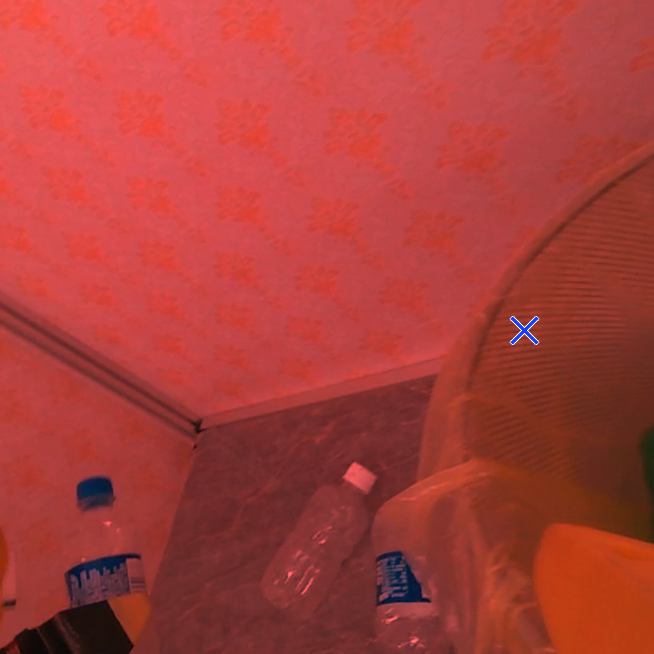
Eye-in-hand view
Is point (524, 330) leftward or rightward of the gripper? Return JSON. {"result": "right"}
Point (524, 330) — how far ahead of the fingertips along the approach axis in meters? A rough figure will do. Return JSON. {"result_m": 0.17}
